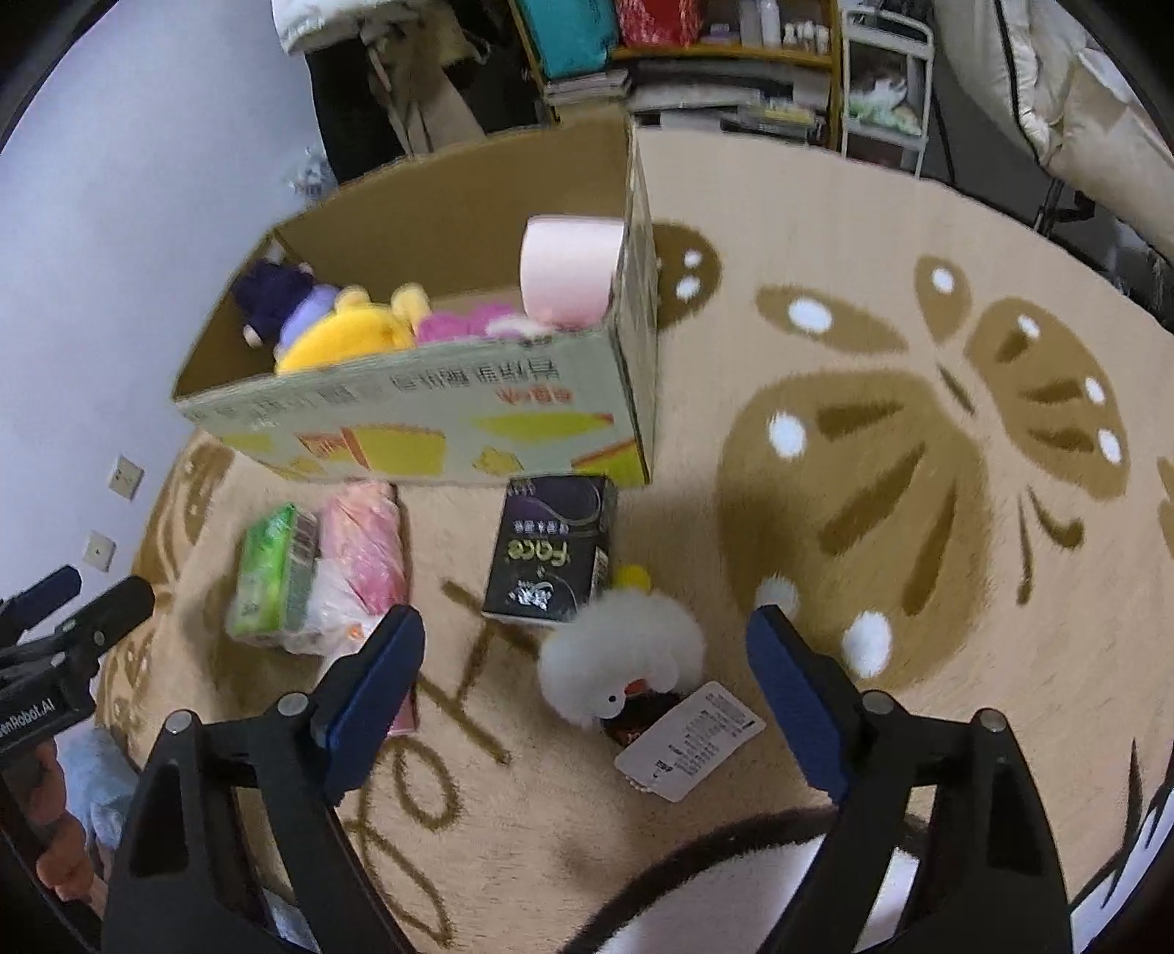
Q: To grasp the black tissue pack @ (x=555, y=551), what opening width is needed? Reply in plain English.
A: I'd put it at 4.9 cm.
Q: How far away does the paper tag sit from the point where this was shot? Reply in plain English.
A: About 14.8 cm from the camera.
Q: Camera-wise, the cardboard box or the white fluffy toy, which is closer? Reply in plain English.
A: It's the white fluffy toy.
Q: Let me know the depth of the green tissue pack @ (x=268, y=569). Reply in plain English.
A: Depth: 19.7 cm.
